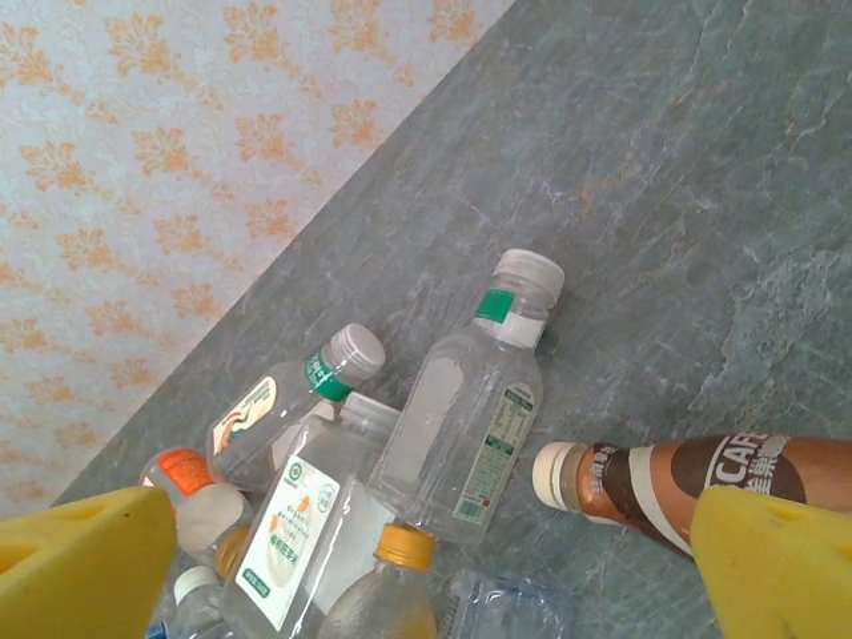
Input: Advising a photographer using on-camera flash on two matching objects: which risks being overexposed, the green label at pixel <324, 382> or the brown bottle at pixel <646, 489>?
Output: The brown bottle
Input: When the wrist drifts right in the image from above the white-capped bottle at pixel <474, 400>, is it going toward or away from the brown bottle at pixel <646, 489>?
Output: Toward
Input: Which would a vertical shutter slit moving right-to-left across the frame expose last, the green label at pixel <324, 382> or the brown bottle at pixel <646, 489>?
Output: The green label
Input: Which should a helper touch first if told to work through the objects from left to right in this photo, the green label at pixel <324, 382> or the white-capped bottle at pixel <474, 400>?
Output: The green label
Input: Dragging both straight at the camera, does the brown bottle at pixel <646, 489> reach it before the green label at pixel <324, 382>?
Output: Yes
